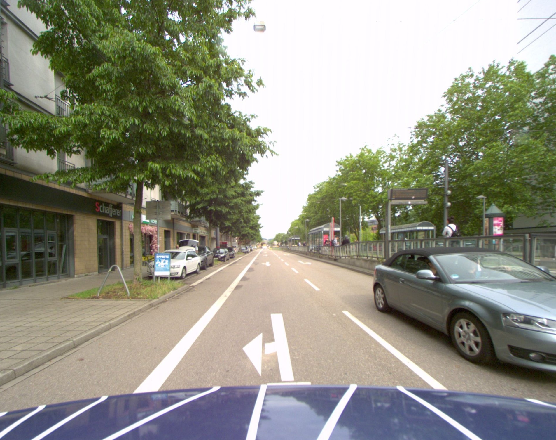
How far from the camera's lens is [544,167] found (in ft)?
86.4

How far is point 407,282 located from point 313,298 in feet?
12.2

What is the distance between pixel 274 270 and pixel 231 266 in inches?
239

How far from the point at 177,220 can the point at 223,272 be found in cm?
1200

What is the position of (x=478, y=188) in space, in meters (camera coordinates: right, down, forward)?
(21.79, -3.16, 30.80)

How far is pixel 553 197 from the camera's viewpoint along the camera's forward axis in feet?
93.3

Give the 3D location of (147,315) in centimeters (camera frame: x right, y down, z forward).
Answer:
(-338, 246, 647)

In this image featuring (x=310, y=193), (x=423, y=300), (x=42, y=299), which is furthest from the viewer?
(x=310, y=193)

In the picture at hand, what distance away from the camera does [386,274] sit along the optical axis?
5.62 metres

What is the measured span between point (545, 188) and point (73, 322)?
42.7 m

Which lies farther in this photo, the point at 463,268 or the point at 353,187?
the point at 353,187

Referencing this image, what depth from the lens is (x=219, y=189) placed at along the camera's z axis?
9.14m

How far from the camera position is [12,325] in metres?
5.15

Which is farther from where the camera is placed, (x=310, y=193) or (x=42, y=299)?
(x=310, y=193)

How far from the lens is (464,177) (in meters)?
33.1

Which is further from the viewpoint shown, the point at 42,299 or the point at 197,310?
the point at 42,299

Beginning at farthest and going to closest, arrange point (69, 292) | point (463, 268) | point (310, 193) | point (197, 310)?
1. point (310, 193)
2. point (69, 292)
3. point (197, 310)
4. point (463, 268)

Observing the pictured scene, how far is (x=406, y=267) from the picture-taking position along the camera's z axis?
565 cm

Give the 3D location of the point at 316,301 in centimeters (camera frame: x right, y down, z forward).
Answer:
(111, 238, 758)

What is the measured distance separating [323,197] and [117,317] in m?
56.4

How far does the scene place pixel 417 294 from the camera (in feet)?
13.9

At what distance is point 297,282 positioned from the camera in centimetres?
1163

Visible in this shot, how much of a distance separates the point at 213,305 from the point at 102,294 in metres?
4.04
